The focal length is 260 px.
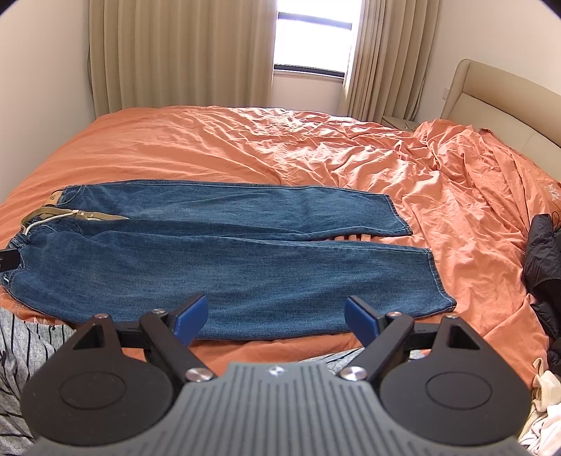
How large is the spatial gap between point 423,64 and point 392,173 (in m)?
1.545

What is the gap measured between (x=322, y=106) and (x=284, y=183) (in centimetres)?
147.2

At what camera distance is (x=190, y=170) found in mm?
702

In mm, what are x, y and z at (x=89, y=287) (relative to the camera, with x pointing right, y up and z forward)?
(-324, -90, 366)

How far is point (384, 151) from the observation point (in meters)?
0.959

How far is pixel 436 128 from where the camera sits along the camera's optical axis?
110.6 cm

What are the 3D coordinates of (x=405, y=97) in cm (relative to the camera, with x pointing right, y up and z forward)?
(103.3, 110.2, 171.2)

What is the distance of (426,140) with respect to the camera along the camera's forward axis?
3.525 ft

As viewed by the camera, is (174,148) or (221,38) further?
(221,38)

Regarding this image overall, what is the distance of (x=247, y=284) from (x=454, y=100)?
173.5cm

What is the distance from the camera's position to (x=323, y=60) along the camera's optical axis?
1705 mm

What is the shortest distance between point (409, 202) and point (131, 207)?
0.735 meters

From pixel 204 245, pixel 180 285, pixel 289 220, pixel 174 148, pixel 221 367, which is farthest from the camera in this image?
pixel 174 148

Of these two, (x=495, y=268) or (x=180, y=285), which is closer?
(x=180, y=285)

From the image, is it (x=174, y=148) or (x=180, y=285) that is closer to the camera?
(x=180, y=285)

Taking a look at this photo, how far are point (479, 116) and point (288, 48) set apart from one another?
1.415 meters

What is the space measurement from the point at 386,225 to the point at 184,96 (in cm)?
164.9

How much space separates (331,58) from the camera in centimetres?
169.9

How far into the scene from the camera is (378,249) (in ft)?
1.664

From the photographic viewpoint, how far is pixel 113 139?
2.769 feet

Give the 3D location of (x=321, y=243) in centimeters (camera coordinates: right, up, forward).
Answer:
(8.8, -1.5, 50.9)

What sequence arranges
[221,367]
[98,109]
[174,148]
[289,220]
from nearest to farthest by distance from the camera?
[221,367]
[289,220]
[174,148]
[98,109]

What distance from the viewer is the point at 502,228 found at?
63.0 centimetres
